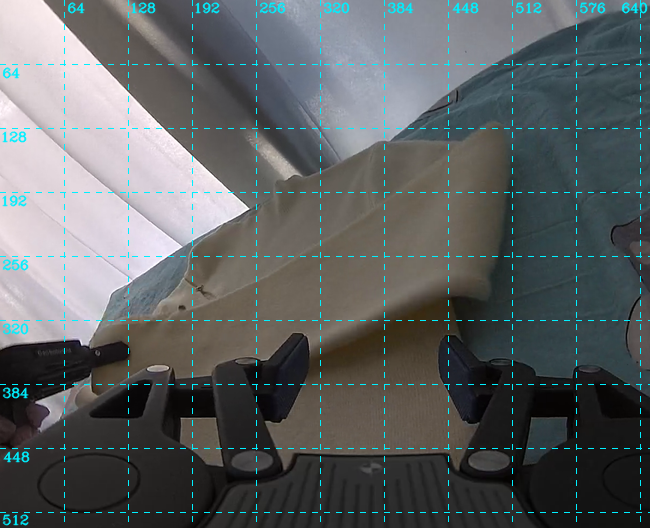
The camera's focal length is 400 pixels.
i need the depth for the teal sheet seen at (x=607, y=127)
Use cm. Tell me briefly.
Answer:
Roughly 19.3 cm.
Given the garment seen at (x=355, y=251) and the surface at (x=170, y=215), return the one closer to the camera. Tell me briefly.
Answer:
It's the garment seen at (x=355, y=251).
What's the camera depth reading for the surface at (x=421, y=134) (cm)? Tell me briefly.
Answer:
Depth: 34.0 cm.
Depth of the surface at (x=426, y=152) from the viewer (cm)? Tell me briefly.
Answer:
I'd estimate 29.5 cm.
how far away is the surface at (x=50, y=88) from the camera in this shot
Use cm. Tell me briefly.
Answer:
Roughly 45.1 cm.
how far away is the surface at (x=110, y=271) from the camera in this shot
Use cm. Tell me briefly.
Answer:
77.7 cm or so.
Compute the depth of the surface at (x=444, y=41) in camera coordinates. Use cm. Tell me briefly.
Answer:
I'd estimate 38.8 cm.
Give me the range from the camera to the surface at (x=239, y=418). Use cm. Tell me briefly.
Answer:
I'd estimate 7.2 cm.
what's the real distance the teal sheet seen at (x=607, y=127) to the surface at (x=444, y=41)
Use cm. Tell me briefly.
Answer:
Roughly 26.1 cm.
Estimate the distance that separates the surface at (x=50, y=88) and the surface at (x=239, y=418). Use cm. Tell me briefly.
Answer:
It's about 62.0 cm.
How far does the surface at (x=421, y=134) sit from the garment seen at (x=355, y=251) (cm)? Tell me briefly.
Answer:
Somewhere around 17.6 cm.
